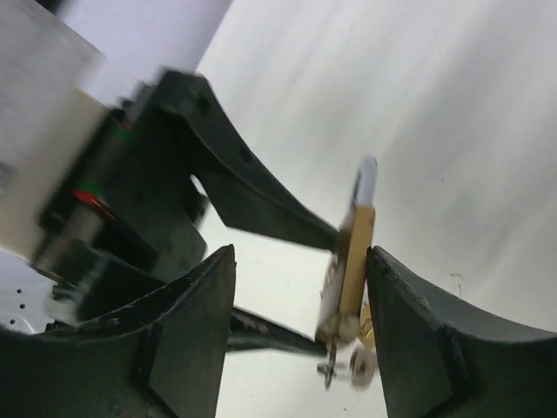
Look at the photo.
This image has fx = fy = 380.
Input: What's the distance from my viewpoint to the point at [173, 395]?
Output: 3.1 inches
Input: Looking at this photo, is the point at [489, 321] or the point at [261, 294] farther from where the picture was taken?
Output: the point at [261, 294]
Input: Estimate the distance between the camera and the point at [325, 24].
Output: 18.5 inches
Input: How far into the scene is the point at [398, 319], counting from the camera?
Output: 3.8 inches
Input: From the camera's point of view, is the point at [355, 59] or the point at [508, 18] farther away?
Output: the point at [355, 59]
Input: What distance is there between the point at [508, 18] and the point at [261, 294]?
Output: 14.1 inches
